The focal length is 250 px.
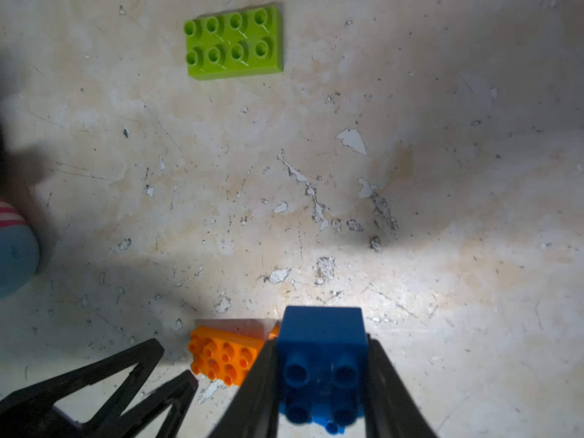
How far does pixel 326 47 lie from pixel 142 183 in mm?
164

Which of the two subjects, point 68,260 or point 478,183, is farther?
point 68,260

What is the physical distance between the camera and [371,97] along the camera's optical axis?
0.457 ft

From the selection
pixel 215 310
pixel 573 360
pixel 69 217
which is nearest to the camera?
pixel 573 360

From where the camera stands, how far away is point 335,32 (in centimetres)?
14.0

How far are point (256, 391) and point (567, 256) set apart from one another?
168 mm

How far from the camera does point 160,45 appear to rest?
17.8cm

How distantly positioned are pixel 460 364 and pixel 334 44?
19.8 cm

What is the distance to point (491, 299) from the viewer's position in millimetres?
136

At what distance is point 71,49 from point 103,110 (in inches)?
1.96

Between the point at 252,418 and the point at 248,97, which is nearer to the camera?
the point at 252,418

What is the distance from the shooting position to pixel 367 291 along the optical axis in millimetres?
159

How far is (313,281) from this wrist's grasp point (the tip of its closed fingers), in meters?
0.07

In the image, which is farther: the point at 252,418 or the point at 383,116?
the point at 383,116

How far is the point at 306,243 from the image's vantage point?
0.17 meters

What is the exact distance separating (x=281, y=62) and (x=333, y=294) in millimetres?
142

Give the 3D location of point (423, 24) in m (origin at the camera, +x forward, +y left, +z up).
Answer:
(0.125, -0.071, 0.098)

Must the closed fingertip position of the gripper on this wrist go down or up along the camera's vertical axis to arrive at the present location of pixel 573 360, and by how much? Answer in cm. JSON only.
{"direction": "down", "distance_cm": 2.6}

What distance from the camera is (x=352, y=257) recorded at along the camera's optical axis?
6.23 inches

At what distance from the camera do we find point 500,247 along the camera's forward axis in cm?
13.0

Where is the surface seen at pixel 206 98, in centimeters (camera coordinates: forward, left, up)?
(17.4, 5.8, 7.8)

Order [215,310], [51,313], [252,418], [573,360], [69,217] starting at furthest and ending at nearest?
[51,313], [69,217], [215,310], [573,360], [252,418]

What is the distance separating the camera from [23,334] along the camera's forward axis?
284 mm

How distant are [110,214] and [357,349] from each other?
0.23 metres

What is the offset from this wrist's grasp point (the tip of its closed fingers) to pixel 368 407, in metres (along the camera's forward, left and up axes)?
(-0.016, -0.016, -0.008)

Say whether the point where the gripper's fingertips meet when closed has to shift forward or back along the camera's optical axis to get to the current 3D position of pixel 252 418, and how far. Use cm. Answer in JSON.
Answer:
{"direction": "back", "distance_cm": 3.1}

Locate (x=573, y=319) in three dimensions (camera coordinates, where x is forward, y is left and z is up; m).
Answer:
(0.124, -0.156, -0.052)
